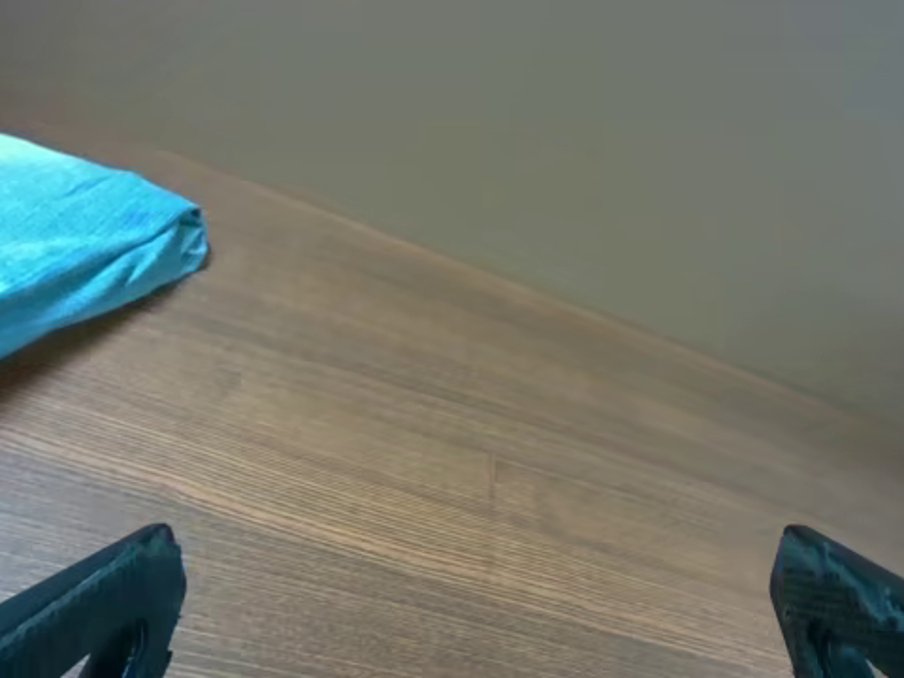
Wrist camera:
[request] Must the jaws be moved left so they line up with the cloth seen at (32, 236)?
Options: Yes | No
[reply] Yes
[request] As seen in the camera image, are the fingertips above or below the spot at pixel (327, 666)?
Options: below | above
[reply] above
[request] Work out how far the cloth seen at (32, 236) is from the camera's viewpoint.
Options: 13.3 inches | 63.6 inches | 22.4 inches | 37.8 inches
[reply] 13.3 inches
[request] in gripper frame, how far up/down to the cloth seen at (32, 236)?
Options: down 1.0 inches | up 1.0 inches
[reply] down 1.0 inches
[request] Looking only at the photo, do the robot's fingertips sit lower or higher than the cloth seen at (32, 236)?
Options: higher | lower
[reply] lower
